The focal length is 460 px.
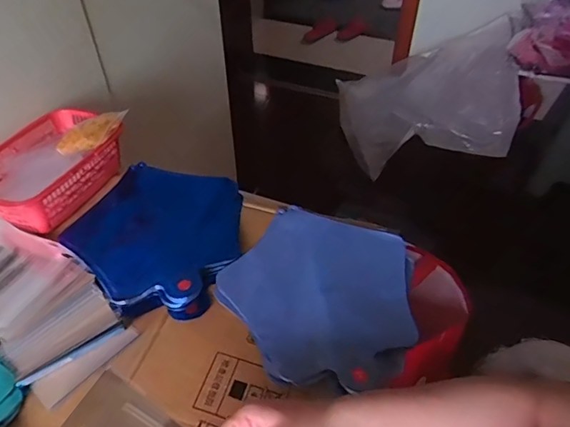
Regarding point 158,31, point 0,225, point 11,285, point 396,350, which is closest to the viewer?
point 396,350

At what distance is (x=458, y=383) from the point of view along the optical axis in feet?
1.396

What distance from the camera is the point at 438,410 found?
0.410 m

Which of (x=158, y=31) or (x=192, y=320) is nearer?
(x=192, y=320)

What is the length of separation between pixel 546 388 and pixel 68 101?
2.734 ft

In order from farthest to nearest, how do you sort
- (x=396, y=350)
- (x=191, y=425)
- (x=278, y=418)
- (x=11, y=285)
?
1. (x=11, y=285)
2. (x=396, y=350)
3. (x=191, y=425)
4. (x=278, y=418)

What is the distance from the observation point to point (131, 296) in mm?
560

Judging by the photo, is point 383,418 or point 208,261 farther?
point 208,261

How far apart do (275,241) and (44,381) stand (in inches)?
12.32

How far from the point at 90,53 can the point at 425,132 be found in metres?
1.370

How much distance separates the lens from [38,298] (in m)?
0.568

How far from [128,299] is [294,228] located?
23.5 centimetres

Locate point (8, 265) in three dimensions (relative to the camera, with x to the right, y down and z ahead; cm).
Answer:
(-36.1, 6.8, 60.5)

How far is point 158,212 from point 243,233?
5.43 inches

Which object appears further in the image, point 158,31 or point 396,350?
point 158,31

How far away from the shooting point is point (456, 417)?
408mm

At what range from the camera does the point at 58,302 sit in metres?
0.563

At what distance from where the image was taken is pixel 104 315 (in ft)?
1.802

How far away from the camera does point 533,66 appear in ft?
5.652

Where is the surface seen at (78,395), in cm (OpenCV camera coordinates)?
(-21.4, 19.0, 48.2)

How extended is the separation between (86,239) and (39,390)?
0.214 meters

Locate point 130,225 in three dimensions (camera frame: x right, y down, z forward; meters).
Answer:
(-0.222, 0.018, 0.665)

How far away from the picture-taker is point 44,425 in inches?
18.27
